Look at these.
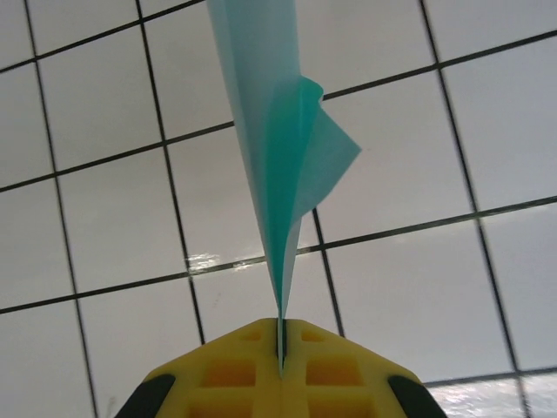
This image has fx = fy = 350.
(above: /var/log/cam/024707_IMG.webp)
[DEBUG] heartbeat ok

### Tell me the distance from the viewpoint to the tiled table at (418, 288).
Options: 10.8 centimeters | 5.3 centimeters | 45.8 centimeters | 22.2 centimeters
22.2 centimeters

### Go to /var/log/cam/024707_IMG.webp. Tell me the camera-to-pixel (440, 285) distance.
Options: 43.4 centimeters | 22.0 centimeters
22.0 centimeters

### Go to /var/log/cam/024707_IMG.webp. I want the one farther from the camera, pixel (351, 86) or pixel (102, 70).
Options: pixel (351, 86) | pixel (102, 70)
pixel (102, 70)

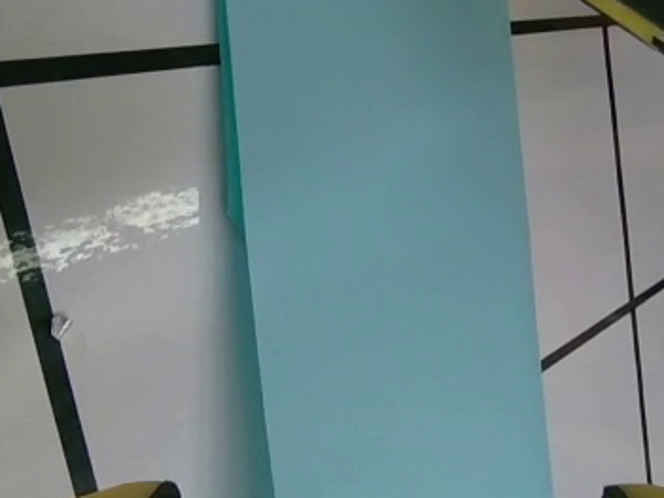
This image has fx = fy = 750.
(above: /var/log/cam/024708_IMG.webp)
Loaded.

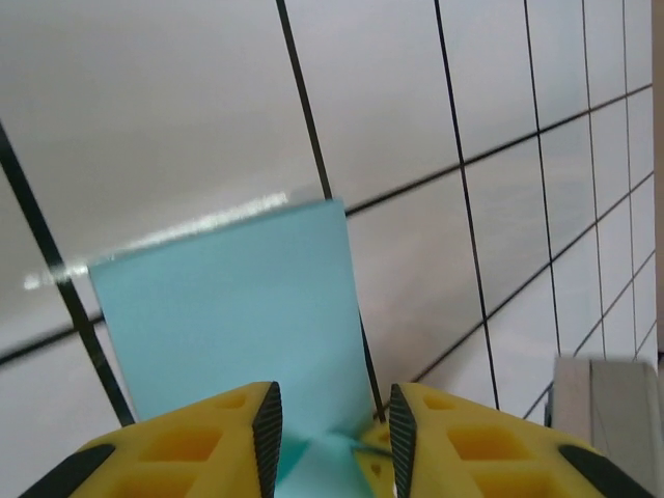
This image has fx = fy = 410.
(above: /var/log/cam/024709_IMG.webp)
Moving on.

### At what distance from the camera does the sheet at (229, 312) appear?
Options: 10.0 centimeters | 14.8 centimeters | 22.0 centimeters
14.8 centimeters

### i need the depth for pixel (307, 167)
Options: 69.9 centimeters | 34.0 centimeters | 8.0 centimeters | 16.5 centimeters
16.5 centimeters

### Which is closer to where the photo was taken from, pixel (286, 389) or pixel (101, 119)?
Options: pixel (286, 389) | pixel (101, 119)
pixel (101, 119)

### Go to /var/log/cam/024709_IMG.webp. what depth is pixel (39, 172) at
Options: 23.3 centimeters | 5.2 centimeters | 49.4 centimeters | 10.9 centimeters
10.9 centimeters

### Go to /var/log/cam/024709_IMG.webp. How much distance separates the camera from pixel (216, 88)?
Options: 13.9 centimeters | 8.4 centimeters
13.9 centimeters

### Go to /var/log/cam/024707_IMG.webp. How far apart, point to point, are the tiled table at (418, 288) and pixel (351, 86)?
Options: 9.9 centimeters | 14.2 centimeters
14.2 centimeters

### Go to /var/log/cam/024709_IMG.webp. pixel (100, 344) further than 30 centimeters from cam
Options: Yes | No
No

